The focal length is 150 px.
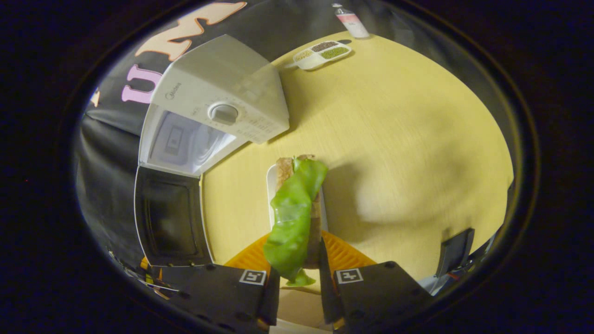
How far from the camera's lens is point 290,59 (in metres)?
0.342

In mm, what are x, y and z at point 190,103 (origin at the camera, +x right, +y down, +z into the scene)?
(-152, -108, 146)

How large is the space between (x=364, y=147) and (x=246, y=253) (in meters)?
0.207

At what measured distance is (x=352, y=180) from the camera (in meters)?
0.202

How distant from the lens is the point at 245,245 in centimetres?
29.4

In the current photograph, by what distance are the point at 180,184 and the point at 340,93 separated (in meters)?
0.531

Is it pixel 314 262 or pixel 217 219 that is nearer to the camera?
pixel 314 262

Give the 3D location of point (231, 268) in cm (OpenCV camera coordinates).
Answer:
(-4.0, 6.7, 6.3)

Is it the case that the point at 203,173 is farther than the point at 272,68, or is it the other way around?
the point at 203,173

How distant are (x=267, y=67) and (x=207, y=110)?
232 mm

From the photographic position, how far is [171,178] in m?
0.346

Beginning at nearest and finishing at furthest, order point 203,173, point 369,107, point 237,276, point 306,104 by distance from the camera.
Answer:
point 237,276
point 369,107
point 306,104
point 203,173

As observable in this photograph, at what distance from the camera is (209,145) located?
38.0 cm

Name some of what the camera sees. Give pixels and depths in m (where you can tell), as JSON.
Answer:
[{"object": "bottle", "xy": [350, 21]}, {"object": "sandwich", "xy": [301, 208]}, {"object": "compartment tray", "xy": [322, 50]}, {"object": "white microwave", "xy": [222, 102], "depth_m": 0.163}, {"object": "black block", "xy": [457, 246]}, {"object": "white plate", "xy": [269, 190], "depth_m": 0.215}]

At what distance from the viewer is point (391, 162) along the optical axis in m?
0.174

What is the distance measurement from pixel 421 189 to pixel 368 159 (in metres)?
0.093

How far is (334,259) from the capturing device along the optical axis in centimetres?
8.4

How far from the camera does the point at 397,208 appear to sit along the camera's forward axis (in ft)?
0.520
